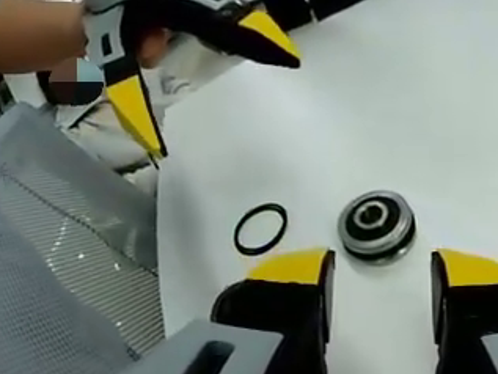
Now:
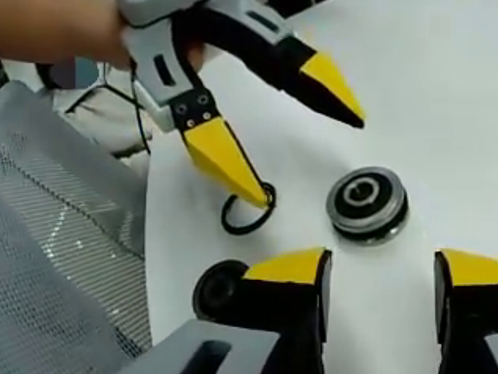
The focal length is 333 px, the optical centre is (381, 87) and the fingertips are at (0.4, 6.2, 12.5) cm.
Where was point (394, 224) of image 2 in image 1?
[402, 245]
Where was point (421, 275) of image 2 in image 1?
[427, 291]
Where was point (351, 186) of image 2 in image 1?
[360, 209]
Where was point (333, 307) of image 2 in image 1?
[338, 313]
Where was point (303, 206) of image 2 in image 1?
[314, 227]
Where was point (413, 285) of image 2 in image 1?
[418, 299]
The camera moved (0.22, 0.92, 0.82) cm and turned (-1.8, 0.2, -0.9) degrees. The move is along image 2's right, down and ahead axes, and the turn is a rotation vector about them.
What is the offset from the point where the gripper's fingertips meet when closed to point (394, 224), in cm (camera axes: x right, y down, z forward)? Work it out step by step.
Match in image 1: (402, 245)
Lens distortion: too large to triangulate
Depth ≈ 15.5 cm
Right of the camera ≈ 0.6 cm
Down from the camera ≈ 6.8 cm
Offset = (right, down, depth) - fingertips = (0.6, 6.8, 15.5) - (0.4, 6.2, 12.5) = (0.2, 0.6, 3.0) cm
Would closing now pinch that exact spot? no
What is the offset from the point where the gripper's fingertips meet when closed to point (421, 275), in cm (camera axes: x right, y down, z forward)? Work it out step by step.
Match in image 1: (427, 291)
Lens distortion: too large to triangulate
Depth ≈ 13.6 cm
Right of the camera ≈ 1.9 cm
Down from the camera ≈ 8.7 cm
Offset = (right, down, depth) - fingertips = (1.9, 8.7, 13.6) - (0.4, 6.2, 12.5) = (1.5, 2.5, 1.1) cm
Would closing now pinch that exact spot? no
